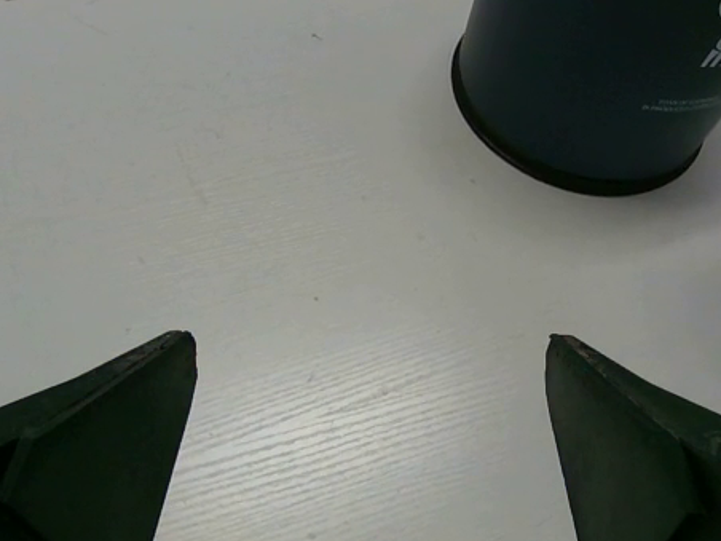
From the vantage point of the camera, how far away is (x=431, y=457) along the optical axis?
0.390m

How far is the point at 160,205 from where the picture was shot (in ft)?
1.525

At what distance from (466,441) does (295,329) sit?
13.4cm

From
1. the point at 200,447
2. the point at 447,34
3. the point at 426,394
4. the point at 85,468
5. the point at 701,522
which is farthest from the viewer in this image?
the point at 447,34

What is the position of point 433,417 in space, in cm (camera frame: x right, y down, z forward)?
(4.7, 9.5, 40.2)

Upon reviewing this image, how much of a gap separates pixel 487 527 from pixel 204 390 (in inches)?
7.64

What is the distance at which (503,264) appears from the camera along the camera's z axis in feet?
1.516

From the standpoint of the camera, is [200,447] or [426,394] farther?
[426,394]

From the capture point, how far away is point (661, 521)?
0.080 metres

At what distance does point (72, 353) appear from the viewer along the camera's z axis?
1.334ft

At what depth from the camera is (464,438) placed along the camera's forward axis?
39.7 cm

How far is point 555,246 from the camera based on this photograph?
1.551 feet

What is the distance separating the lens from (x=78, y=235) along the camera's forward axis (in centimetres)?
44.8

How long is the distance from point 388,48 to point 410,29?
3.4 centimetres

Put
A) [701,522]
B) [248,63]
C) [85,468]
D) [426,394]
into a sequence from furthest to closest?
[248,63] > [426,394] > [85,468] > [701,522]

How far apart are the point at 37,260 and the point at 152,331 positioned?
0.098 meters

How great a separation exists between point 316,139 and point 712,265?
0.328 m

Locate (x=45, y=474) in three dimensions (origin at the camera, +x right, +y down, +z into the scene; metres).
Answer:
(-0.045, 0.029, 0.090)

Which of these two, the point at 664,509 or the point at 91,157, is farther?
the point at 91,157

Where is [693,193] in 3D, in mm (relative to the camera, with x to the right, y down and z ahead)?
(278, -64, 508)

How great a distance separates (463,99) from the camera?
0.526 m

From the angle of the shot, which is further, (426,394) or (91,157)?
(91,157)

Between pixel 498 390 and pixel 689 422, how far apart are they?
336mm
